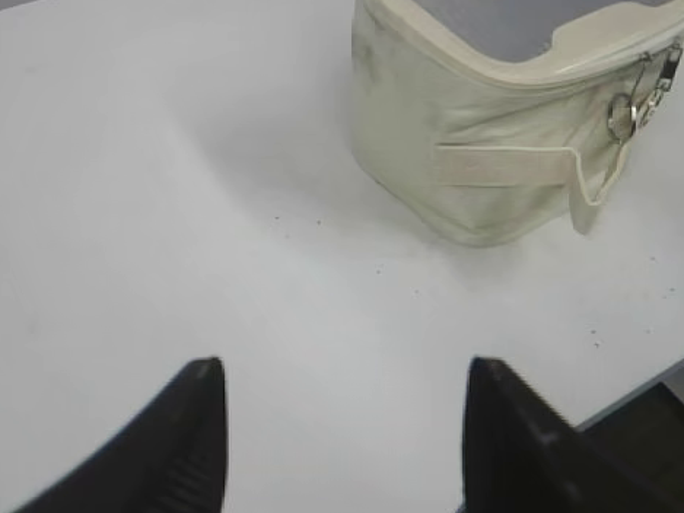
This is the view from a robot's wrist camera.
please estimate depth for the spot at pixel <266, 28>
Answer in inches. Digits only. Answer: 24.4
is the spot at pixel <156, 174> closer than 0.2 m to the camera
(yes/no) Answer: No
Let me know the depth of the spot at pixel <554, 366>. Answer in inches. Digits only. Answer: 16.0
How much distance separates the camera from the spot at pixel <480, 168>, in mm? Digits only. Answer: 408
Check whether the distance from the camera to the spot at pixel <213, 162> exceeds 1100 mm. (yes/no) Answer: No
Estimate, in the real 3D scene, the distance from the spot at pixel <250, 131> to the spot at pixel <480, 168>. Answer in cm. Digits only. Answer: 19.7
